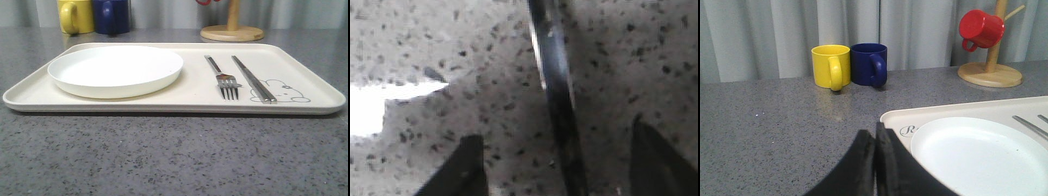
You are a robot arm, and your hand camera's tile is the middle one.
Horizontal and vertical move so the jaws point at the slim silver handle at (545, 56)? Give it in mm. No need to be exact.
left: 5 mm and up: 20 mm
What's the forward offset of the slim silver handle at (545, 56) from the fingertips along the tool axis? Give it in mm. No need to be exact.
20 mm
